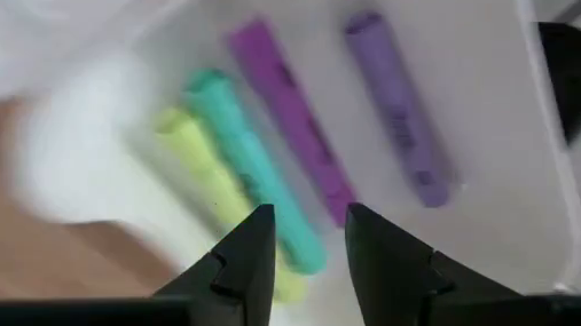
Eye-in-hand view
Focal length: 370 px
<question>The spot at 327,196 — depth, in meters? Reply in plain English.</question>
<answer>The z-distance from the camera to the spot at 327,196 is 0.187 meters.</answer>
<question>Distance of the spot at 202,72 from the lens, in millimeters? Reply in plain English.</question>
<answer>The spot at 202,72 is at a depth of 158 millimeters.</answer>
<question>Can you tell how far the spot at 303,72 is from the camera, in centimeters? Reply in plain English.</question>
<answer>The z-distance from the camera to the spot at 303,72 is 17.4 centimeters.</answer>
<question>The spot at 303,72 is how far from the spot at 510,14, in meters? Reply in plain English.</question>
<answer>Straight-line distance, the spot at 510,14 to the spot at 303,72: 0.086 meters.</answer>
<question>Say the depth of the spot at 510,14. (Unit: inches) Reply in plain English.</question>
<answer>The spot at 510,14 appears at a camera distance of 4.4 inches.</answer>
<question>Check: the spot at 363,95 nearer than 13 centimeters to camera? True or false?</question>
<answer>False.</answer>
